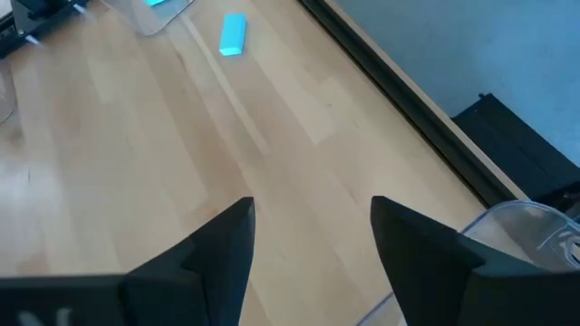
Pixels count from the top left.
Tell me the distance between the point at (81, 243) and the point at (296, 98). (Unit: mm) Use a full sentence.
The distance from the point at (81, 243) to the point at (296, 98) is 346 millimetres.
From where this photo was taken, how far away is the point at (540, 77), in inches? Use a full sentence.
Along the camera's viewing axis, the point at (540, 77) is 42.6 inches out.
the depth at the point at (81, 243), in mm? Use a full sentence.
From where the picture was taken, the point at (81, 243) is about 389 millimetres away.
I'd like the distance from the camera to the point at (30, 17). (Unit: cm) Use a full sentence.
The distance from the camera to the point at (30, 17) is 54.3 centimetres.
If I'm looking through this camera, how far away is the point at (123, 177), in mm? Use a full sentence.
In camera coordinates, the point at (123, 177) has a depth of 407 millimetres.
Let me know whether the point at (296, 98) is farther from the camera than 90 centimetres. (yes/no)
No.
